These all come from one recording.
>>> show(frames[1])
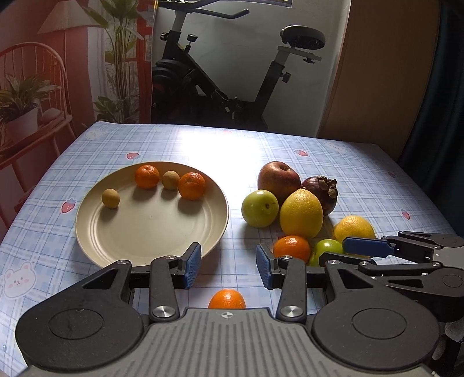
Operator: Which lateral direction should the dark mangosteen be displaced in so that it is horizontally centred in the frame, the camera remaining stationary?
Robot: left
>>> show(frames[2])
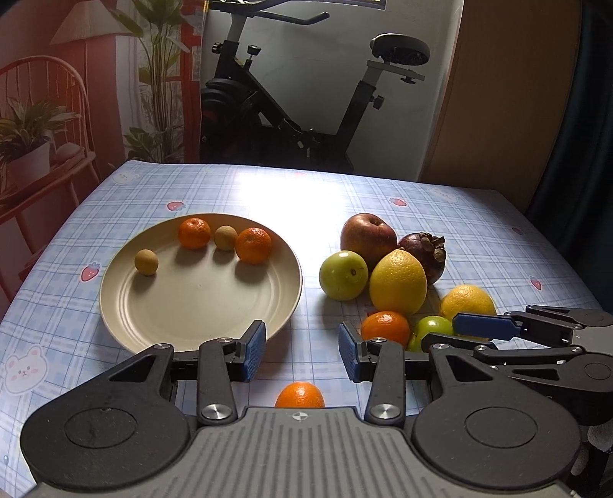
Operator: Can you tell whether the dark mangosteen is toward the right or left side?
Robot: right
